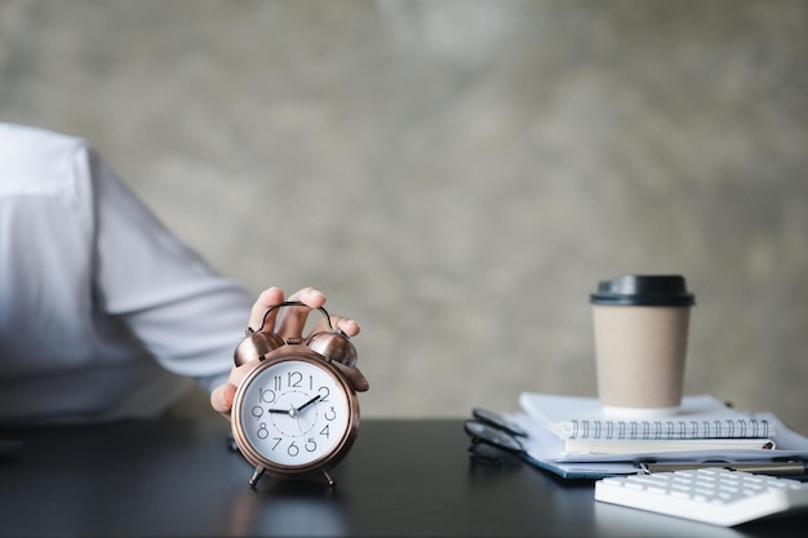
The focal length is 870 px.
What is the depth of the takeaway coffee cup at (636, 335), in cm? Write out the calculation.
Opposite edges: (642, 274), (642, 412)
True size ≈ 17.4 cm
Size in pixels = 412 - 274 = 138 px
Distance from the camera = focal length * true size / size in pixels = 870 * 17.4 / 138 = 109.7 cm
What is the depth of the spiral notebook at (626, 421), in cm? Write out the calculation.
Opposite edges: (526, 413), (773, 418)
True size ≈ 27.5 cm
Size in pixels = sqrt((773 - 526)^2 + (418 - 413)^2) = 247 px
Distance from the camera = focal length * true size / size in pixels = 870 * 27.5 / 247 = 96.9 cm
